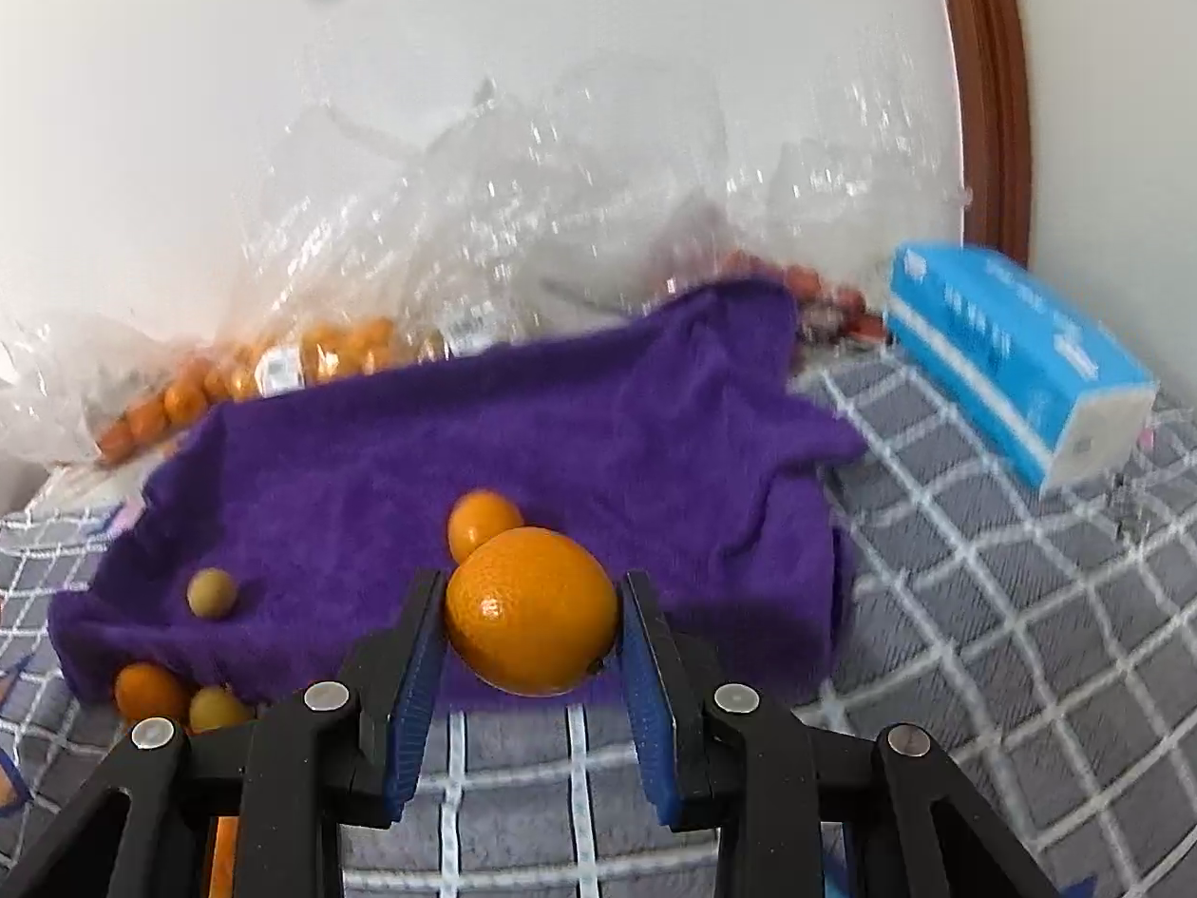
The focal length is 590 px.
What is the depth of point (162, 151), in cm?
41.4
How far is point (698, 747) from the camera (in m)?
0.068
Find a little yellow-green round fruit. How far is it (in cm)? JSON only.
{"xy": [212, 590], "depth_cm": 23.8}
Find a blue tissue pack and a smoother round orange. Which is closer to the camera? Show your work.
Blue tissue pack: pixel (1008, 354), depth ≈ 19.7 cm
Smoother round orange: pixel (533, 616), depth ≈ 9.9 cm
Compare the depths: 9.9 < 19.7
Closer: smoother round orange
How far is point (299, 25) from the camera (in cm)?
36.5
